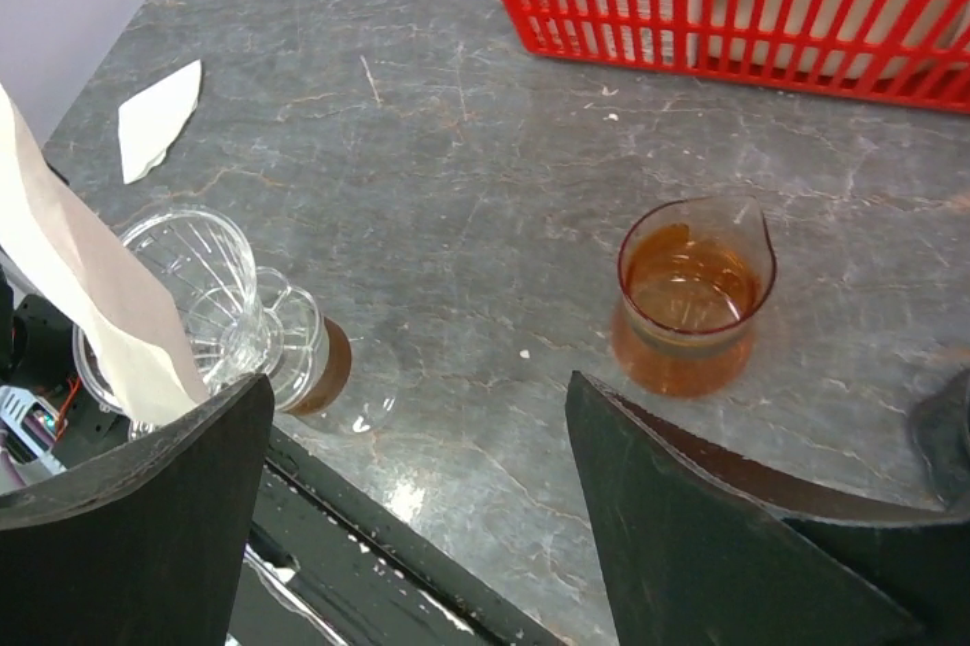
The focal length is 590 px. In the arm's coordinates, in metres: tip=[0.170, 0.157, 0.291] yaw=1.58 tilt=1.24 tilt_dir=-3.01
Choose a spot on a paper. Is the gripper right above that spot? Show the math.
Paper: at (70, 255)
Spot straight below the gripper: (561, 472)
Error right in the picture ≈ -0.072 m
Error up in the picture ≈ 0.029 m
Picture right, in the arm's axes = (cos(yaw), sin(yaw)) = (cos(1.58), sin(1.58)) = (-0.009, 1.000)
Picture up, in the arm's axes = (-sin(yaw), cos(yaw)) = (-1.000, -0.009)
Move = error right × picture right + error up × picture up = -0.072 × (-0.009, 1.000) + 0.029 × (-1.000, -0.009) = (-0.028, -0.072) m
Target = tip + move = (0.170, 0.157) + (-0.028, -0.072) = (0.142, 0.085) m
Length of the move = √((-0.028)² + (-0.072)²) = 0.077 m
Lined up (within 0.02 m)? 0.077 ≥ 0.02, so no
